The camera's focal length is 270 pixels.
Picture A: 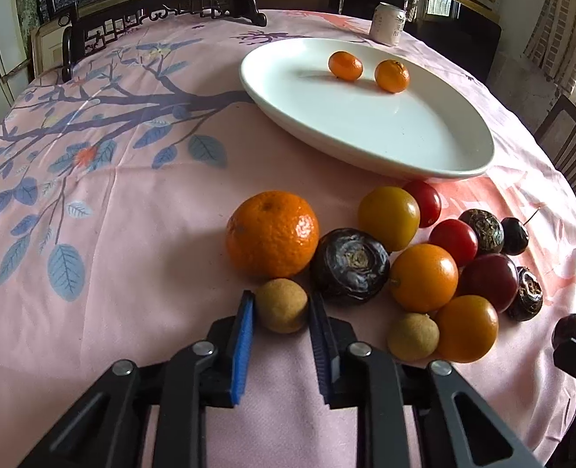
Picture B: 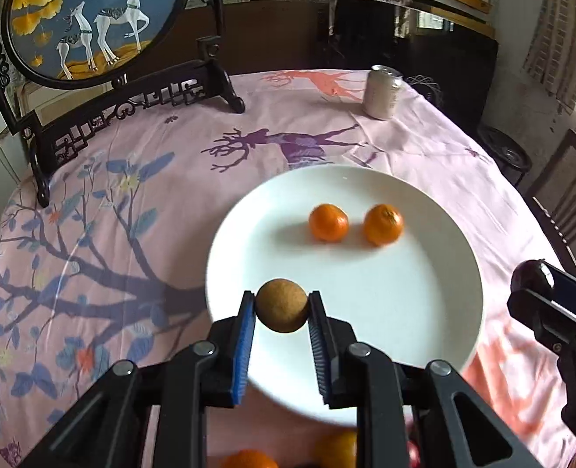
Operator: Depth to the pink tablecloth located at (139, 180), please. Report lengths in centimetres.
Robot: 31.3
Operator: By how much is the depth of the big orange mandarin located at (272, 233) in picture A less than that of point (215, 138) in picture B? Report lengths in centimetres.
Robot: 25.8
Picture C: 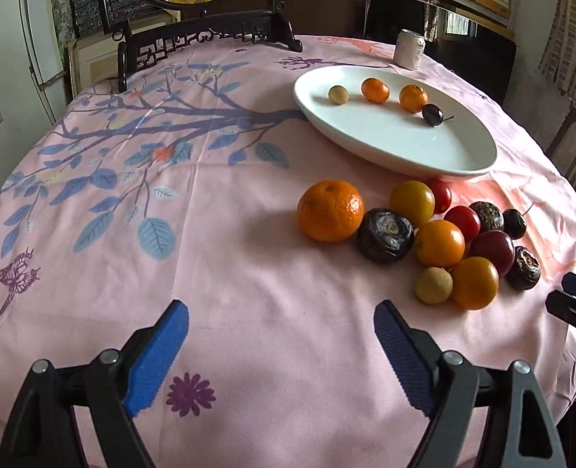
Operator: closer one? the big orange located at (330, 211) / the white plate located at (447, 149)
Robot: big orange
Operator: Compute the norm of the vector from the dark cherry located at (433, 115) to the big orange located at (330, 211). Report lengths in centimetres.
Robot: 24.0
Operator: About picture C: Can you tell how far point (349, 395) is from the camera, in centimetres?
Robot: 12.1
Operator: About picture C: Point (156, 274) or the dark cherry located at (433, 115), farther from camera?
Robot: dark cherry located at (433, 115)
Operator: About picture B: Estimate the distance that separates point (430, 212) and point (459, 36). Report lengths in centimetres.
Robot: 169.8
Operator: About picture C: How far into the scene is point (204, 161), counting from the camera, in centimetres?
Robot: 23.3
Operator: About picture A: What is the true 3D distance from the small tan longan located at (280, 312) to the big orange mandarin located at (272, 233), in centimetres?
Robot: 3.3
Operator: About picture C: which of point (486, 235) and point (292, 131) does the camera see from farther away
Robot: point (292, 131)
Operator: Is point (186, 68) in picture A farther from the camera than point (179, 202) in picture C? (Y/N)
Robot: Y
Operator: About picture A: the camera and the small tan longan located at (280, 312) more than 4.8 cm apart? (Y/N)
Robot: Y
